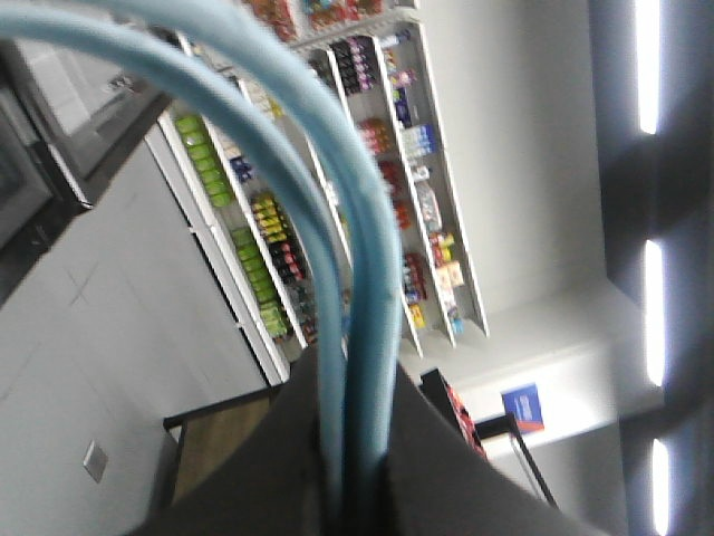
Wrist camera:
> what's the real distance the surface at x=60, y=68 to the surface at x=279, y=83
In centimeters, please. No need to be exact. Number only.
99
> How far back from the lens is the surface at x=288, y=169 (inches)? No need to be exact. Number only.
3
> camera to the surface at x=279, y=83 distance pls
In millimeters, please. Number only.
74
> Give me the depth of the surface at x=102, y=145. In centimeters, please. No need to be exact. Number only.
92
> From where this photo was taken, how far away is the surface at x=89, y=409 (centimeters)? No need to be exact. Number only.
214
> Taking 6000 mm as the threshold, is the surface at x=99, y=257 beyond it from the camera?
no
